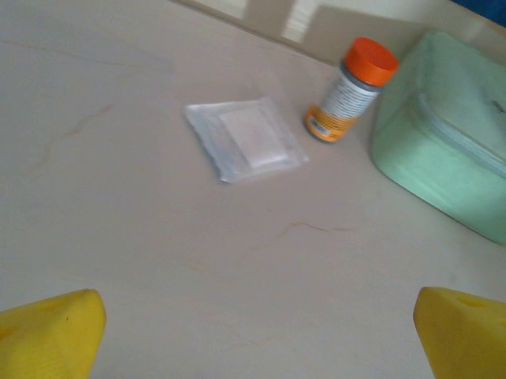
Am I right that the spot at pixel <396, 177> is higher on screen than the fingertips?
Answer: yep
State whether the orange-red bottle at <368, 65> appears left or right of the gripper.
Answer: right
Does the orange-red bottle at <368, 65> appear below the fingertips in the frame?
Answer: nope
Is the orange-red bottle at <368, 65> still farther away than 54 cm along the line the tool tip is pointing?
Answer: nope
